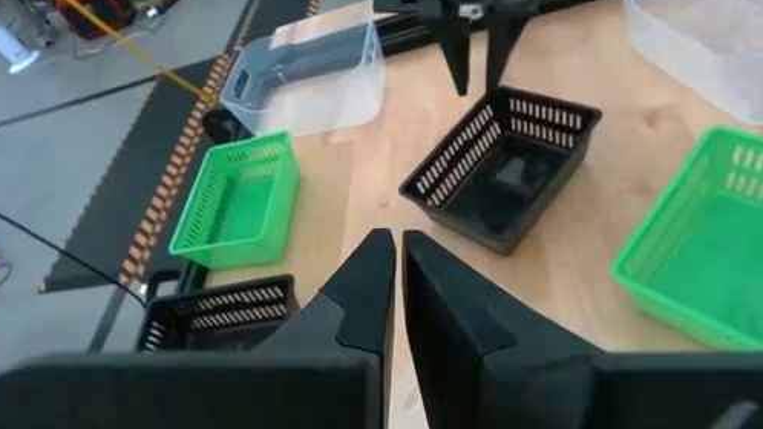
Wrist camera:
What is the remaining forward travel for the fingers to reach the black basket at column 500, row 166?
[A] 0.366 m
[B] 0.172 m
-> [A] 0.366 m
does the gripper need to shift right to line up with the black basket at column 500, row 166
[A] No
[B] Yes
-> [B] Yes
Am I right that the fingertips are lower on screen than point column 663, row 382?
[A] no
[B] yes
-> [A] no
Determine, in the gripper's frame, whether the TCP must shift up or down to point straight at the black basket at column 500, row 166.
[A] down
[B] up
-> [A] down
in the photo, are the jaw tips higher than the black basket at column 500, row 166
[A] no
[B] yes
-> [A] no
